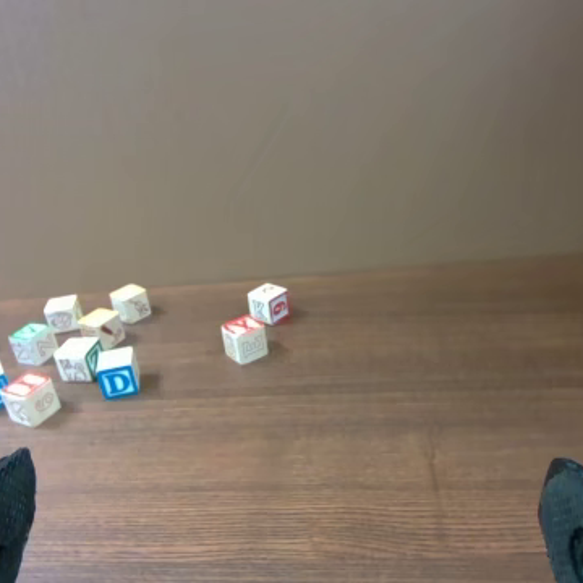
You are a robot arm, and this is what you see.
1. When adding a border on one side to centre the blue-marked cube at (119, 365), which side is left without a border, right or left?
Right.
2. If the blue-marked cube at (119, 365) tows the pale block at (28, 395) behind it, which way is the pair heading in the image, left or right?
Right.
3. If the pale block at (28, 395) slid a bit rightward in the camera's view, would the room between it and the gripper become smaller or larger?
Smaller.
